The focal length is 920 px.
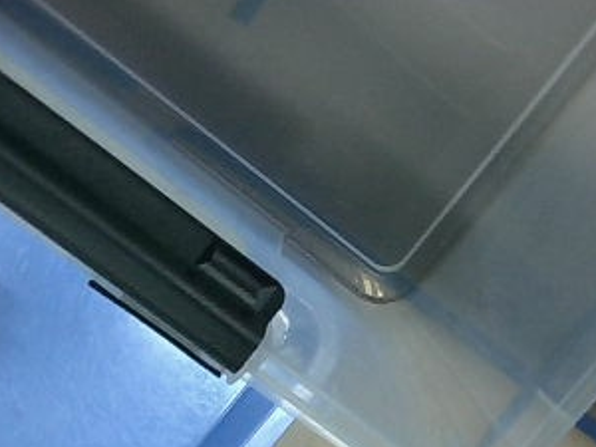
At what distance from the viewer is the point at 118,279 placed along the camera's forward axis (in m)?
0.29

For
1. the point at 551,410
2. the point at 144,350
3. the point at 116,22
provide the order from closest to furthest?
1. the point at 551,410
2. the point at 116,22
3. the point at 144,350

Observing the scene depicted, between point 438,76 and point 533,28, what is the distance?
0.05 metres

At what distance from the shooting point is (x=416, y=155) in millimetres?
461

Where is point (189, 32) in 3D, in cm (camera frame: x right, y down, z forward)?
(-5.1, -9.0, 44.5)

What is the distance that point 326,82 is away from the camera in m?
0.45

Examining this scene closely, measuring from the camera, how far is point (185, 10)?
443 millimetres

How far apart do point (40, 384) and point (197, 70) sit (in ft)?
0.59

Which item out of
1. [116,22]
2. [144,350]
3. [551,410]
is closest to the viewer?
[551,410]

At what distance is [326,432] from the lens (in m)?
0.30

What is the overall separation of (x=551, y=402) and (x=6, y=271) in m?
0.28

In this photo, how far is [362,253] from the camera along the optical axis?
0.47 meters

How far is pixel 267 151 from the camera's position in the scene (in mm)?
456

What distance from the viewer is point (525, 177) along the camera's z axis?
0.47m

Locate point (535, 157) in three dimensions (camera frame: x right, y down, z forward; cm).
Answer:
(12.0, -3.3, 46.5)

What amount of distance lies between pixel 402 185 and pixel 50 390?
209mm

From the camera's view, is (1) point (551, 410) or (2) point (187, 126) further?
(2) point (187, 126)

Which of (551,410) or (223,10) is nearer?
(551,410)

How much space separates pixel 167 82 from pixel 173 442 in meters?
0.19

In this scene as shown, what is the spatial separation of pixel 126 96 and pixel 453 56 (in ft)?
0.52

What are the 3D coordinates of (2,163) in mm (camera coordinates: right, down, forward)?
(-89, -18, 280)

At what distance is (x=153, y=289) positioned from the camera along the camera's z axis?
0.29m
